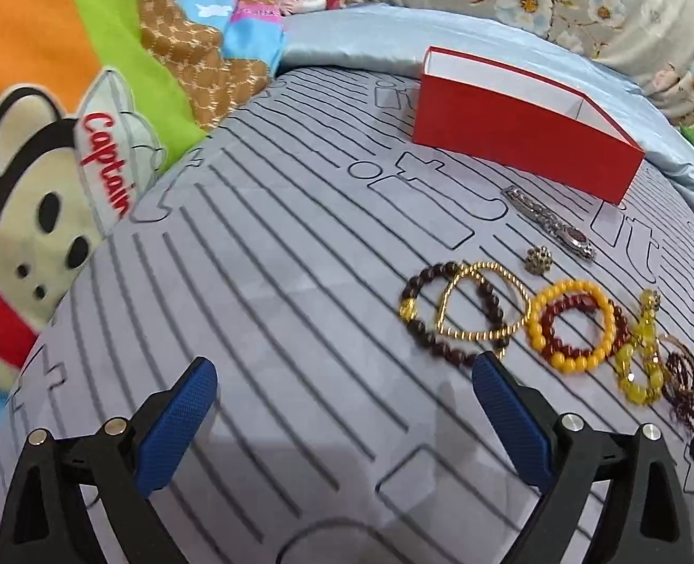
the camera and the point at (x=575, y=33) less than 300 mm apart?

No

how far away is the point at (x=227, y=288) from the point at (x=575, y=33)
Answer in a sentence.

The distance separating the point at (x=575, y=33) and the point at (x=227, y=288) is roughly 1393 mm.

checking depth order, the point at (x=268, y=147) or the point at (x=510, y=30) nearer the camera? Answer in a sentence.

Of the two, the point at (x=268, y=147) and the point at (x=510, y=30), the one nearest the camera is the point at (x=268, y=147).

